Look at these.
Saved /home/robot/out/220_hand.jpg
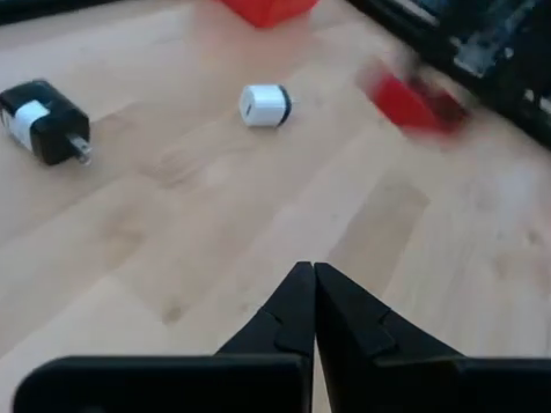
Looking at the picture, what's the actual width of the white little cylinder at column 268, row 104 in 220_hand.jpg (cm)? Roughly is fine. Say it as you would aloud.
Four centimetres
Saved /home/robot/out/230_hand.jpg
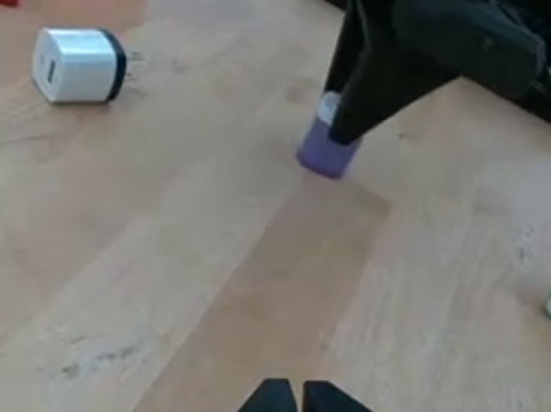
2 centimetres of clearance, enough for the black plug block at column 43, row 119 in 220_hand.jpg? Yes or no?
No
